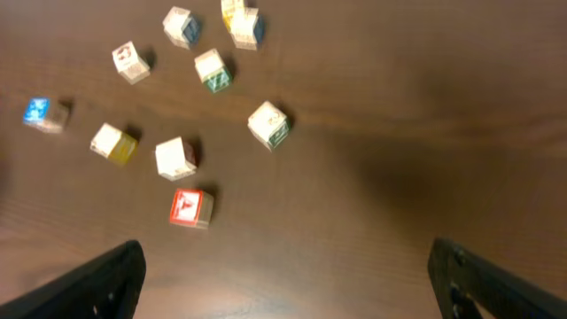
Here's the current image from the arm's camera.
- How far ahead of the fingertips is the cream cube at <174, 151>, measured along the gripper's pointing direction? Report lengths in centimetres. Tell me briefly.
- The cream cube at <174, 151>: 20.9 centimeters.
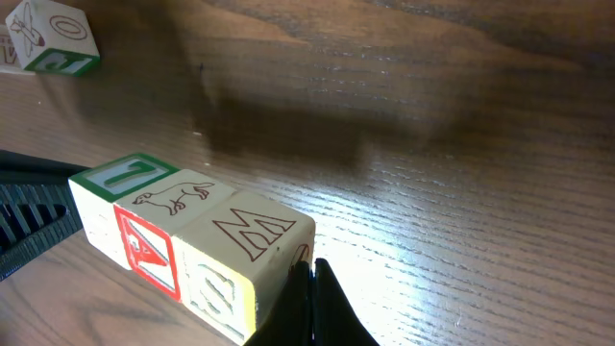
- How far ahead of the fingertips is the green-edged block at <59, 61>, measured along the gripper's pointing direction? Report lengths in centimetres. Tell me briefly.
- The green-edged block at <59, 61>: 12.0 centimeters.
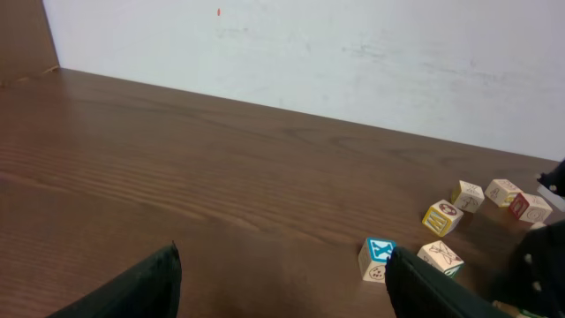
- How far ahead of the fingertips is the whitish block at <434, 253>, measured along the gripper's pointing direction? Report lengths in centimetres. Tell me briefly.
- The whitish block at <434, 253>: 14.8 centimeters.
